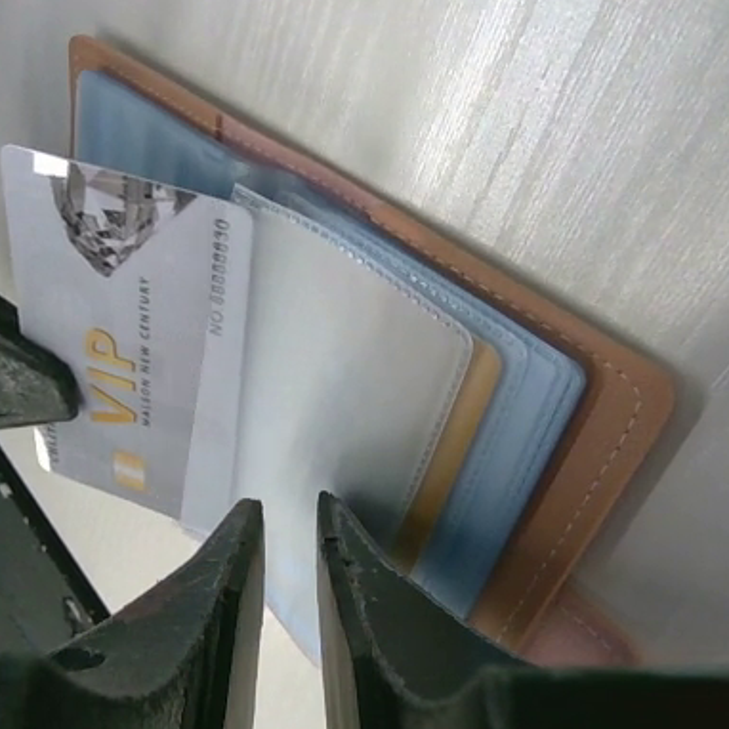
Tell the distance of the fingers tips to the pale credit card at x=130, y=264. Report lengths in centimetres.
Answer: 5.9
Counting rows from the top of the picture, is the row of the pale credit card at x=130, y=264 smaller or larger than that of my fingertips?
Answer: smaller
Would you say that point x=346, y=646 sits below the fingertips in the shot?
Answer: yes
